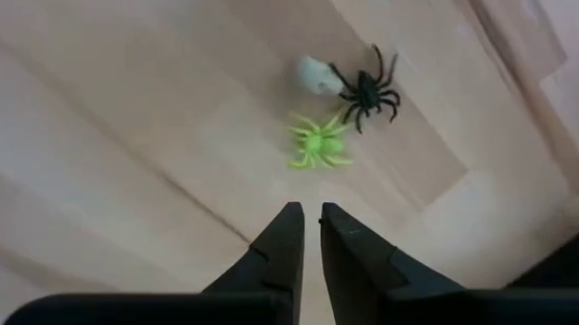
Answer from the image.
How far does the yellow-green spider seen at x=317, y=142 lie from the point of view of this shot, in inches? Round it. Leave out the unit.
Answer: 6
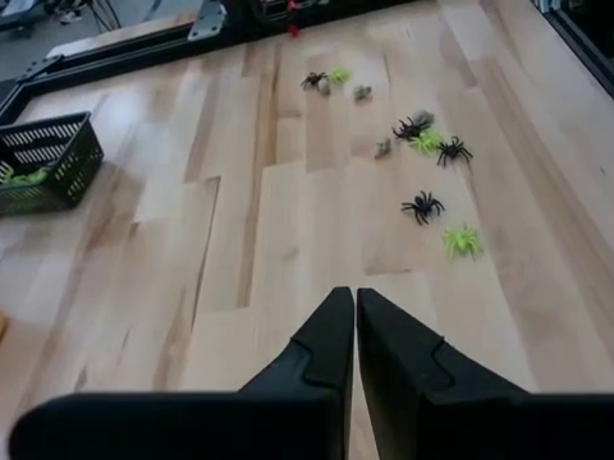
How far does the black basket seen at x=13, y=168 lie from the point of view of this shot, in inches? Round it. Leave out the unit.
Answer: 20
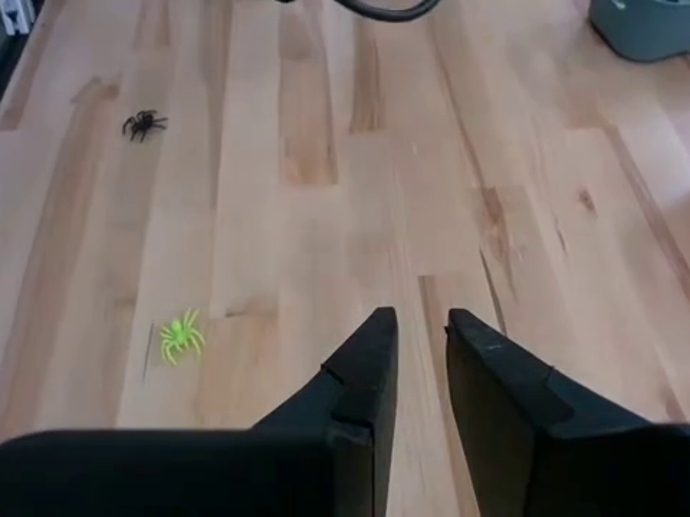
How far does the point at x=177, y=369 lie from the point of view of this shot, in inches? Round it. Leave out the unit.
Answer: 11
